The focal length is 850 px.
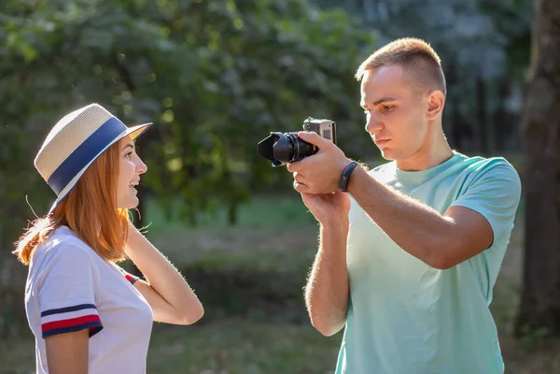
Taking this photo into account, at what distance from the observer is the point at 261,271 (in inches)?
437

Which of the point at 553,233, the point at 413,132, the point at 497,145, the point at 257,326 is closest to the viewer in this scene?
the point at 413,132

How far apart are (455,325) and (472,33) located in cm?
1827

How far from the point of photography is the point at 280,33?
9.11 meters

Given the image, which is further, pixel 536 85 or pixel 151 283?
pixel 536 85

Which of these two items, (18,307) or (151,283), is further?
(18,307)

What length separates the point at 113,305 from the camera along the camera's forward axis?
6.94ft

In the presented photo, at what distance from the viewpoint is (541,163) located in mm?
7047

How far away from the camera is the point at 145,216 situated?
10203 mm

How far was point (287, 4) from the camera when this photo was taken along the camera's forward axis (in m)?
9.62

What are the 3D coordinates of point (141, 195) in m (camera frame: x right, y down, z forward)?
(-1.45, 0.09, 8.91)

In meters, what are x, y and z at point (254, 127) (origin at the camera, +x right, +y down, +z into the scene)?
(-0.25, -0.57, 8.23)

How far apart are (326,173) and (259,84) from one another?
21.2ft

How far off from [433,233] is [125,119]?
196 inches

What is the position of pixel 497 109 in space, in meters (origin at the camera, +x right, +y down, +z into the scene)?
(8.45, -2.98, 32.97)

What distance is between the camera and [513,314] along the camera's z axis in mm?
8305

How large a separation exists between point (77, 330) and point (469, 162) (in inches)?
48.1

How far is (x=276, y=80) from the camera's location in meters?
8.91

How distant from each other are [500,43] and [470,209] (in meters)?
19.8

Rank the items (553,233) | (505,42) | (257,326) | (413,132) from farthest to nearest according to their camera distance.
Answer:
(505,42) → (257,326) → (553,233) → (413,132)

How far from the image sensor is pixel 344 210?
2549 mm

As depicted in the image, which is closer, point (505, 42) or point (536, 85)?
point (536, 85)

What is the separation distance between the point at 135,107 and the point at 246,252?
6.40 meters
